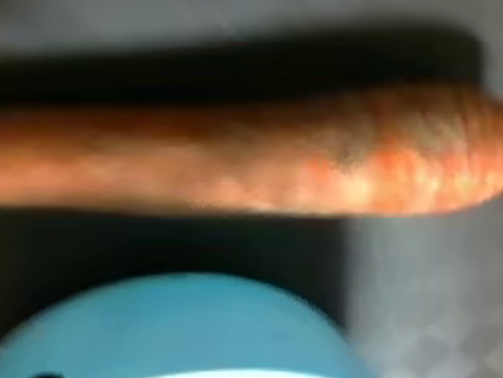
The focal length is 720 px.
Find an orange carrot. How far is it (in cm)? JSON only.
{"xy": [407, 148], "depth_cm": 13.3}
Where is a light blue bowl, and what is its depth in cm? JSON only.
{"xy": [157, 330], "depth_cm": 12.9}
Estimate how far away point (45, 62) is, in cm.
13.5
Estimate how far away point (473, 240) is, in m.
0.18
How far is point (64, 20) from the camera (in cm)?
13.3
